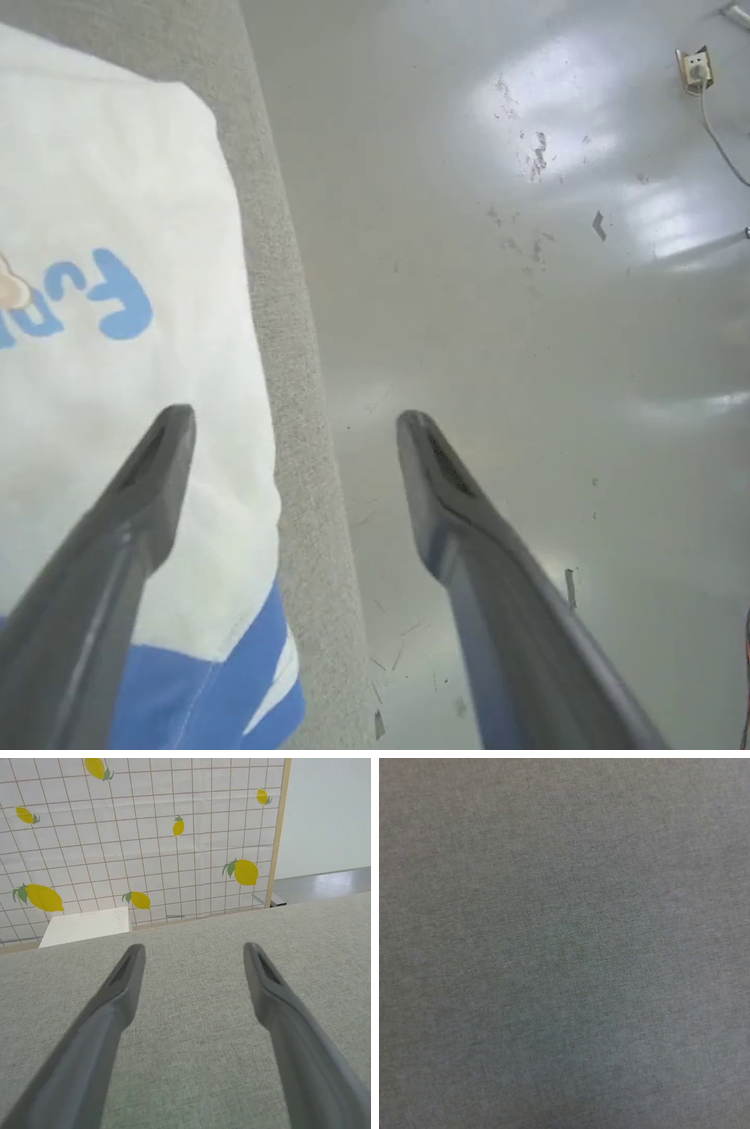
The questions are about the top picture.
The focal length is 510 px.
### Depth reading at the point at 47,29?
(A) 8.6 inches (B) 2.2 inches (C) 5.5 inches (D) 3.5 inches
C

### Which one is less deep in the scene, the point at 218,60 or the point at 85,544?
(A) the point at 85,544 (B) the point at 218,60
A

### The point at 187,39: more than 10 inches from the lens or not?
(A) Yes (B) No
B

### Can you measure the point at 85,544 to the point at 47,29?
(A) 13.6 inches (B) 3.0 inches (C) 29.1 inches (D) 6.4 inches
D

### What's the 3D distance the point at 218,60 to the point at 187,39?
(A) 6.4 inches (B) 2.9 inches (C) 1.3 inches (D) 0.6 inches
D

